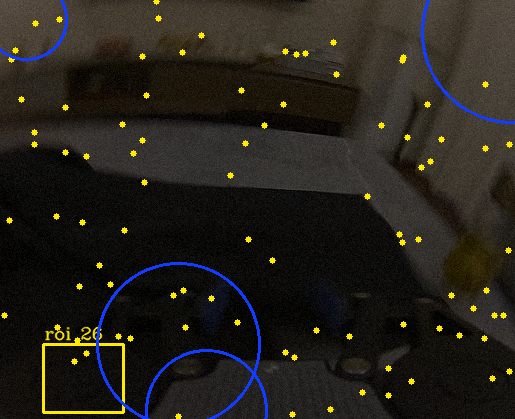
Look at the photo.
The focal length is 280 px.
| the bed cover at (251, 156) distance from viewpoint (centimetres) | 46.8 |
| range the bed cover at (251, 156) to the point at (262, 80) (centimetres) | 128.2 |
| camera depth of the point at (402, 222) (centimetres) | 39.9 |
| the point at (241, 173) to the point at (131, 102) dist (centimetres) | 134.4 |
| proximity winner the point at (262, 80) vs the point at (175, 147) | point at (175, 147) |
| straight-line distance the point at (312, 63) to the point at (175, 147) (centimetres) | 174.6 |
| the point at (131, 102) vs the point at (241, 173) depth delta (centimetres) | 101.3 |
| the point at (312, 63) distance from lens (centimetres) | 182.9 |
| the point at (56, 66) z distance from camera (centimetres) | 115.4 |
